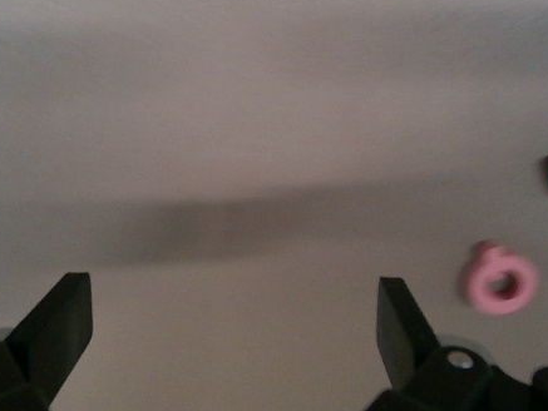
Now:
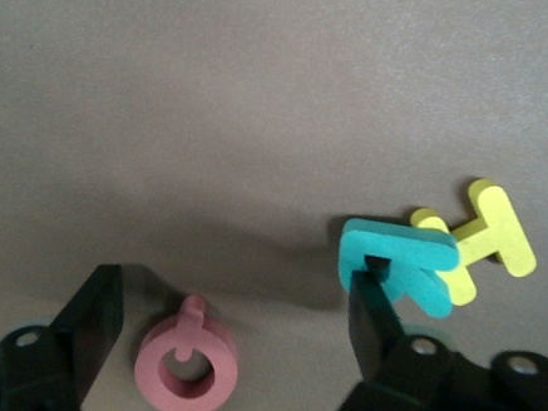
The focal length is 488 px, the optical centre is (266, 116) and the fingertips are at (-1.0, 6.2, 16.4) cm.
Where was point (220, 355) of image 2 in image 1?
[521, 267]
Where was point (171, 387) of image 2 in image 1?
[496, 297]
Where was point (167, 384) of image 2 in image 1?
[493, 296]
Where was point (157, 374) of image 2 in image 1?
[483, 292]
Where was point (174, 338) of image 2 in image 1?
[486, 269]
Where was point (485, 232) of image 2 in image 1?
out of view
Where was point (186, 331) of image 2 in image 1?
[491, 262]
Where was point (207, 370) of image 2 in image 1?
[514, 280]
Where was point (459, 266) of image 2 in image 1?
out of view
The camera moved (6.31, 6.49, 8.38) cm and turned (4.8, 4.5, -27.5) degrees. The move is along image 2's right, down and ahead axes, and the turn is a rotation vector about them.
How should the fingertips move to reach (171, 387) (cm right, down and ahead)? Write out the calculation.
Match in image 1: (496, 297)
Lens distortion: small
Without the rotation = (496, 297) rotated by (-4.8, -4.5, 27.5) degrees = (341, 418)
Disparity in x = 341 - 171 = 170 px
Pixels from centre = 341 - 266 = 75 px
Depth = (focal length * move right - pixels from centre * move ahead) / disparity = (488 * 6.31 - 75 * 8.38) / 170 = (3079.28 - 628.5) / 170 = 2450.78 / 170 = 14.4 cm
Right of the camera = (x - centre x) * depth / focal length = (171 - 266) * 14.4 / 488 = -2.8 cm
Down from the camera = (y - centre y) * depth / focal length = (387 - 116) * 14.4 / 488 = 8.0 cm
Offset = (right, down, depth) - fingertips = (-2.8, 8.0, 14.4) - (-1.0, 6.2, 16.4) = (-1.8, 1.8, -2.0) cm
Between the fingers? maybe
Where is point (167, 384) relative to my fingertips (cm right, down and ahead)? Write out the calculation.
Match in image 1: (493, 296)
Lens distortion: small
Without the rotation = (493, 296) rotated by (-4.8, -4.5, 27.5) degrees = (339, 416)
Disparity in x = 339 - 167 = 172 px
Pixels from centre = 339 - 266 = 73 px
Depth = (focal length * move right - pixels from centre * move ahead) / disparity = (488 * 6.31 - 73 * 8.38) / 172 = (3079.28 - 611.74) / 172 = 2467.54 / 172 = 14.3 cm
Right of the camera = (x - centre x) * depth / focal length = (167 - 266) * 14.3 / 488 = -2.9 cm
Down from the camera = (y - centre y) * depth / focal length = (384 - 116) * 14.3 / 488 = 7.9 cm
Offset = (right, down, depth) - fingertips = (-2.9, 7.9, 14.3) - (-1.0, 6.2, 16.4) = (-1.9, 1.7, -2.1) cm
Between the fingers? maybe
